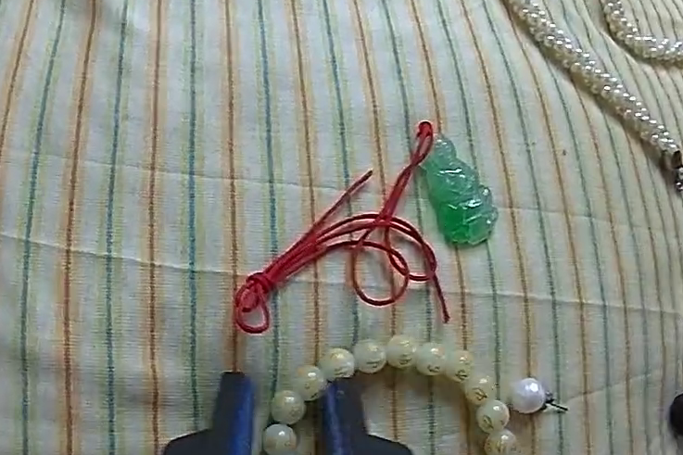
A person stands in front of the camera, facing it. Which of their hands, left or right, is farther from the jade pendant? right
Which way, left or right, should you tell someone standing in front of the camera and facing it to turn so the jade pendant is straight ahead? left
